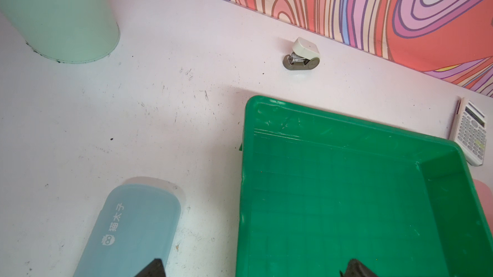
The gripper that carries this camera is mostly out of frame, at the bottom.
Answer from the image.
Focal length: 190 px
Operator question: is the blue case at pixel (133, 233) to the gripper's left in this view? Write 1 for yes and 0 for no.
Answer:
1
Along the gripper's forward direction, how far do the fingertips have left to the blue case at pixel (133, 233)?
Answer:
7.7 centimeters.
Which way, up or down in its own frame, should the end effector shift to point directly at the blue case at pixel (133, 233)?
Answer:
Down.
